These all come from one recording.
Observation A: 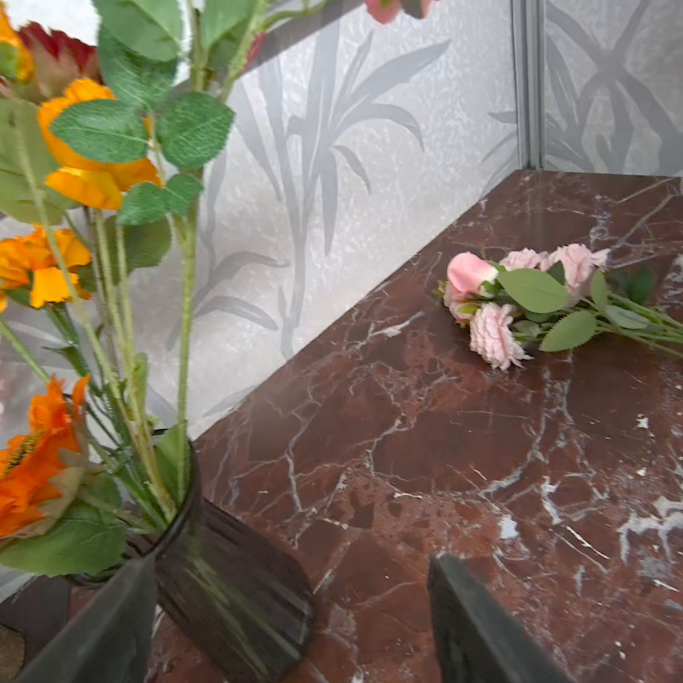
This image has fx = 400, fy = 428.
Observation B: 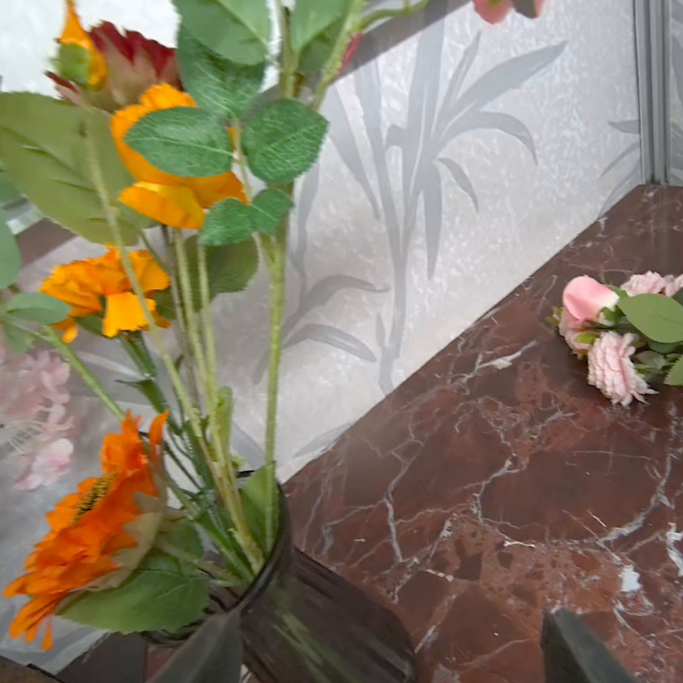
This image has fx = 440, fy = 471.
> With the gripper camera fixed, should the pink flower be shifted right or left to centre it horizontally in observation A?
left
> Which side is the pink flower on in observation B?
right
